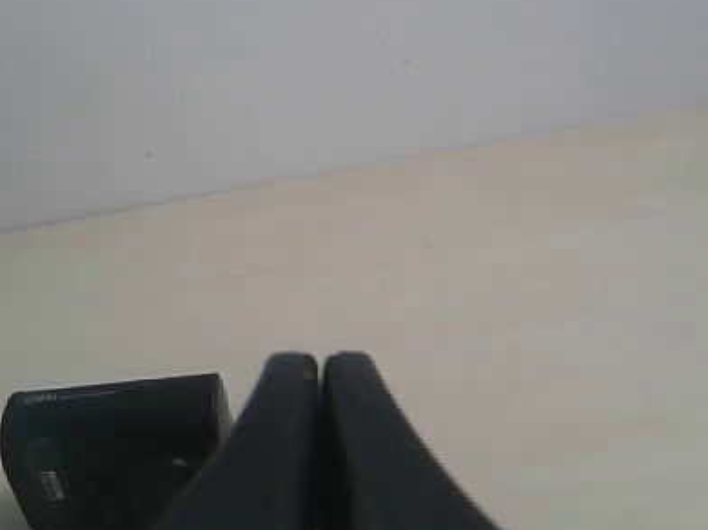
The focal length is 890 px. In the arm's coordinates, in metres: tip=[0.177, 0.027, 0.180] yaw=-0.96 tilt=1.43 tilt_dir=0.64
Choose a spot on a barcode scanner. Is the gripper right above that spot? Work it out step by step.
Barcode scanner: pixel (109, 445)
Going straight down, the gripper lands: below the picture
Offset right in the picture: about -0.120 m
Offset up in the picture: about 0.186 m
Picture right, in the arm's axes = (cos(yaw), sin(yaw)) = (cos(-0.96), sin(-0.96)) = (0.574, -0.819)
Picture up, in the arm's axes = (-sin(yaw), cos(yaw)) = (0.819, 0.574)
Move = offset right * picture right + offset up * picture up = -0.120 * (0.574, -0.819) + 0.186 * (0.819, 0.574) = (0.083, 0.205) m
Target = tip + move = (0.177, 0.027) + (0.083, 0.205) = (0.260, 0.232) m
Distance to move = sqrt(0.083^2 + 0.205^2) = 0.221 m
Lined up (within 0.02 m)? 0.221 >= 0.02, so no
